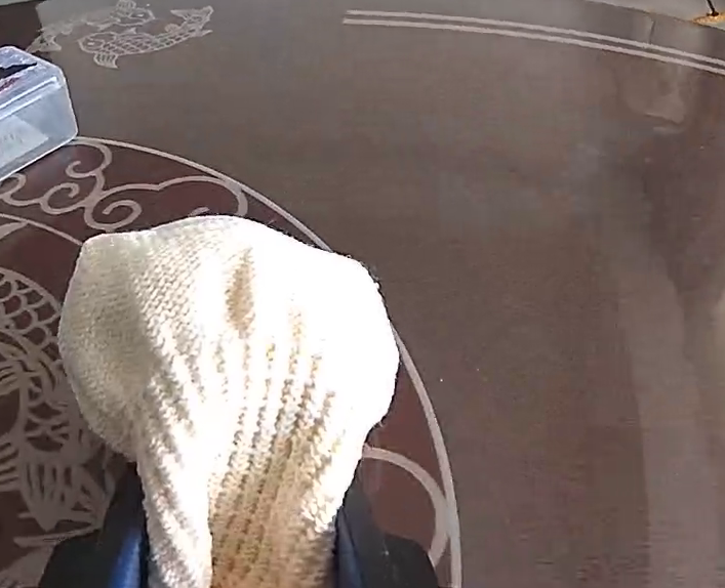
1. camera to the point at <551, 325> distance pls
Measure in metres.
around 0.169 m
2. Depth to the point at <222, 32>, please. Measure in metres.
around 0.300 m
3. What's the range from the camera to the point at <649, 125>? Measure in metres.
around 0.245 m
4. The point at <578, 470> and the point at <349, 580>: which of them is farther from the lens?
the point at <578, 470>
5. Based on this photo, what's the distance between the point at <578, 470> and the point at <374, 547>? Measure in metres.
around 0.071 m
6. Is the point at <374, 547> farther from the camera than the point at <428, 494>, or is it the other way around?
the point at <428, 494>
